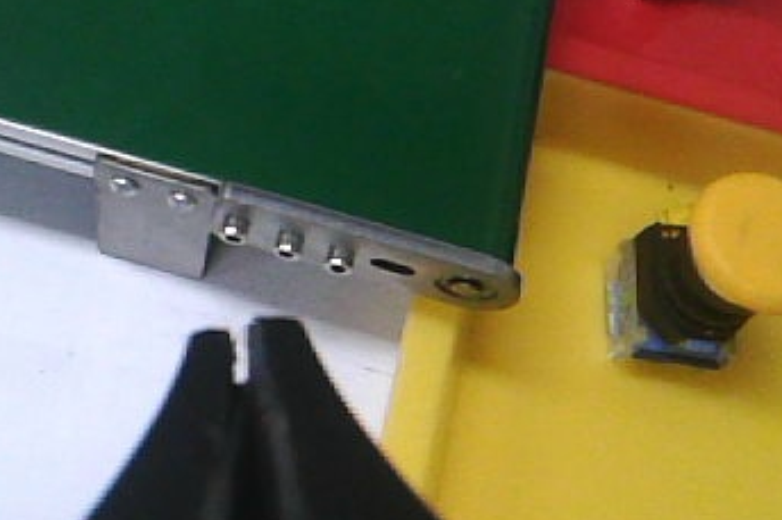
Q: Turning the image 90 degrees clockwise, in which half would the yellow button located at column 760, row 241 land, top or bottom?
A: bottom
Q: The yellow button located at column 760, row 241 would linger in the frame longest under a pan in which direction, left or right?
A: right
